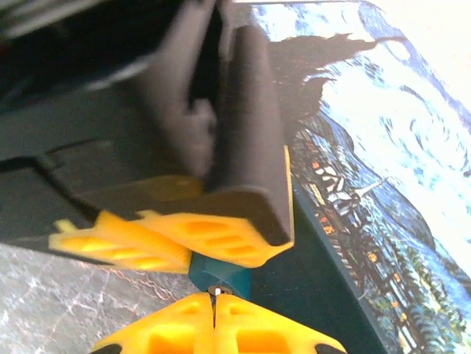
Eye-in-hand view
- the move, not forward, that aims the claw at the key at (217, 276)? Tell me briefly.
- You'd go 0.0 cm left and 1.1 cm up.
